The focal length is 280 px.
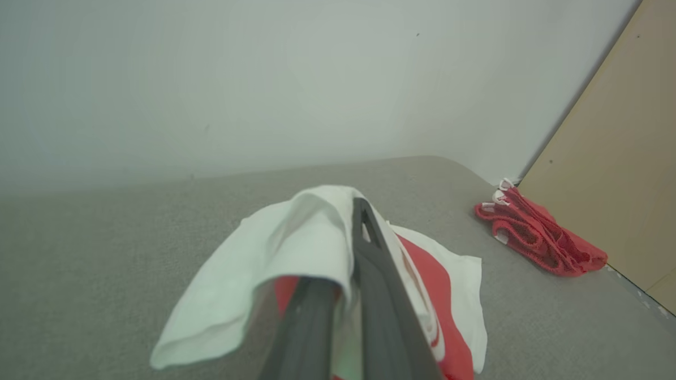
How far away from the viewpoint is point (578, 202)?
3.199 feet

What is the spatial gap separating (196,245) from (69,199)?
14.1cm

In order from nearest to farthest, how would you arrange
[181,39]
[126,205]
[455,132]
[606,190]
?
[126,205], [181,39], [455,132], [606,190]

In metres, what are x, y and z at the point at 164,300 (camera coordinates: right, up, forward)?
(-0.127, -0.081, 0.197)

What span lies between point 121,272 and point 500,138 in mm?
1027

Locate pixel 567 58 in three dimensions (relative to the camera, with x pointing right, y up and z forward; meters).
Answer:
(0.715, 0.412, 0.815)

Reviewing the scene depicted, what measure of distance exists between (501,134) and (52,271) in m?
1.06

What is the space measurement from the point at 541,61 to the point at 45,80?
1.06 meters

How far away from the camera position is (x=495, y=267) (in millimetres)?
315

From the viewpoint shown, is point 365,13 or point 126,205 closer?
point 126,205

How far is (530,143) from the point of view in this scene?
1.03m

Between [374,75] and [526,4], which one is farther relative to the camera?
[526,4]

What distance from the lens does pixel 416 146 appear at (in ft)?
2.41

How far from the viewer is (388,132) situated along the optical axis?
0.66 meters

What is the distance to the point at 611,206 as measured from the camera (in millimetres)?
889

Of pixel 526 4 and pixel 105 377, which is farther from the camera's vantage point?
pixel 526 4

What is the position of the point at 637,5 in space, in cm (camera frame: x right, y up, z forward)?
(99.4, 61.6, 82.1)

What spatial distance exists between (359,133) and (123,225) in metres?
0.47

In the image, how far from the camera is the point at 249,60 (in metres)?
0.43

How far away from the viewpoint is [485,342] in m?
0.23

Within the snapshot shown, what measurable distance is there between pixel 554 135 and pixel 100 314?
134.5cm

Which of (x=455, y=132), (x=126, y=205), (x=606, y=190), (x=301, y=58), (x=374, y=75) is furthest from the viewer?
(x=606, y=190)

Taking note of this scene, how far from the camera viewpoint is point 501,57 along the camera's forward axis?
0.68m
